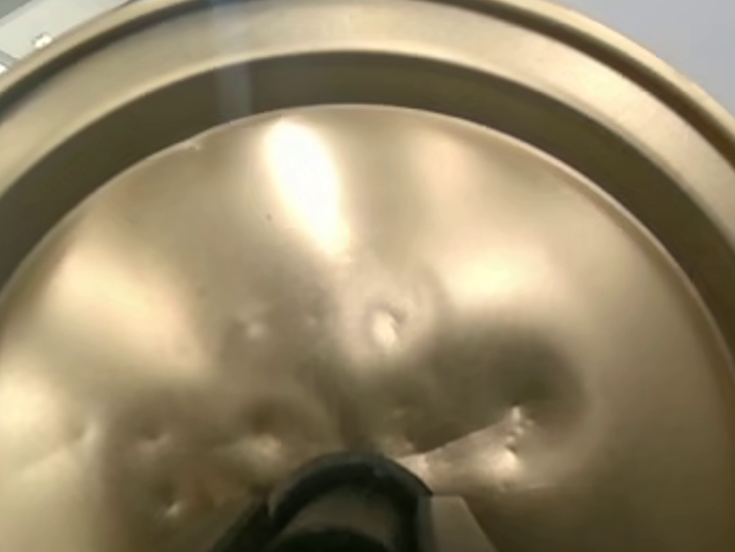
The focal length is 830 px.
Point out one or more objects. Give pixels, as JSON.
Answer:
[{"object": "golden lid", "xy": [373, 286]}]

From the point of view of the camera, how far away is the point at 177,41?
16.6 cm

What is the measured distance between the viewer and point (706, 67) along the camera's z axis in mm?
347

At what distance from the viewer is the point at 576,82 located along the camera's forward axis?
6.25 inches

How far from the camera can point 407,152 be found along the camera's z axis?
167 mm
